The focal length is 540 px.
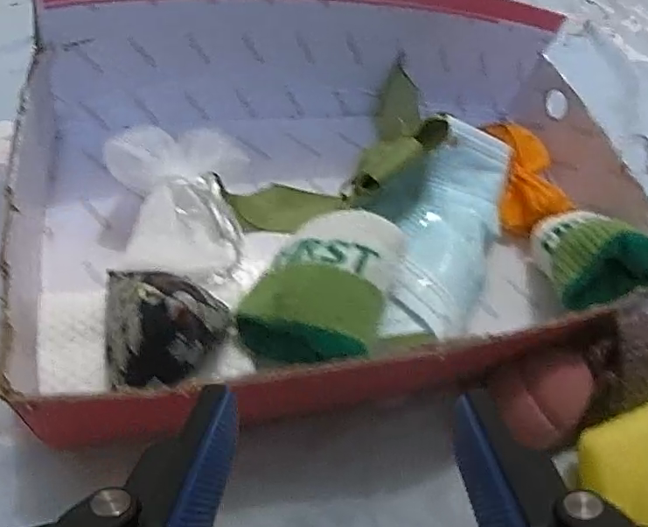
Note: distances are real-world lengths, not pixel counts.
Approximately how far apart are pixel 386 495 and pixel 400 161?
130 millimetres

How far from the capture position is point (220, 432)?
0.105m

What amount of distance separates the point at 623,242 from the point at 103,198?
0.229 meters

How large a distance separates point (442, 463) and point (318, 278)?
86 mm

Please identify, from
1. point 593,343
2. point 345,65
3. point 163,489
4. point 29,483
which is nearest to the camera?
point 163,489

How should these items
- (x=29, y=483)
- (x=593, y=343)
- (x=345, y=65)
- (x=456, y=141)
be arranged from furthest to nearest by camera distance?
(x=345, y=65), (x=456, y=141), (x=593, y=343), (x=29, y=483)

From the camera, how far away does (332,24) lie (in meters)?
0.243

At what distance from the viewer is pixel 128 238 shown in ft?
0.719

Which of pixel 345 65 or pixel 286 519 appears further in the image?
pixel 345 65

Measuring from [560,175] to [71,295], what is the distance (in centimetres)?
26.5

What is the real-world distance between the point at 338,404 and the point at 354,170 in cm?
12.9

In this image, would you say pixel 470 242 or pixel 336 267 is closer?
pixel 336 267

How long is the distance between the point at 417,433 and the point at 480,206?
0.337ft

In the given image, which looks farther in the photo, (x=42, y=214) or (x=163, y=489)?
(x=42, y=214)

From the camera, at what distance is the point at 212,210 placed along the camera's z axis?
20.9cm

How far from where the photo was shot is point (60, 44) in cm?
20.6

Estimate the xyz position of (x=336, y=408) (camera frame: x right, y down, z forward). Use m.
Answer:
(0.004, 0.053, 0.193)

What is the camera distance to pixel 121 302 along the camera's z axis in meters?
0.155

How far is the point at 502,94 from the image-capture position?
311mm

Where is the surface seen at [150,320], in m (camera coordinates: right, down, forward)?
(-0.049, 0.016, 0.145)

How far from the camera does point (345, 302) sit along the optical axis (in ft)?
0.561

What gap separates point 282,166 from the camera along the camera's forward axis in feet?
0.860

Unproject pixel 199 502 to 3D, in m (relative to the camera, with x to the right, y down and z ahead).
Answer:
(-0.022, 0.043, 0.087)
